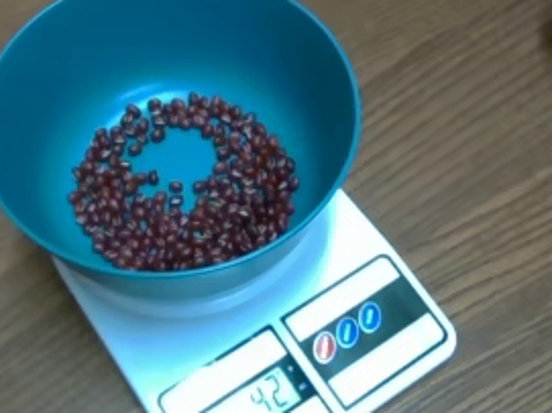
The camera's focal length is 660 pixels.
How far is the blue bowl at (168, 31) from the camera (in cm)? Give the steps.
True size ≈ 16.3 cm
Edge pixels: (29, 22), (307, 224)
Size in pixels = √((307 − 29)² + (224 − 22)²) = 344 px
Depth = focal length × true size ÷ size in pixels = 660 × 16.3 ÷ 344 = 31.3 cm
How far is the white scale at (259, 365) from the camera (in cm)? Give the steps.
True size ≈ 15.2 cm
Edge pixels: (135, 390), (382, 237)
Size in pixels = √((382 − 135)² + (390 − 237)²) = 291 px
Depth = focal length × true size ÷ size in pixels = 660 × 15.2 ÷ 291 = 34.5 cm
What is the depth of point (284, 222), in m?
0.33
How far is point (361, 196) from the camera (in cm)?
39.1
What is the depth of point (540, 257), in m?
0.37
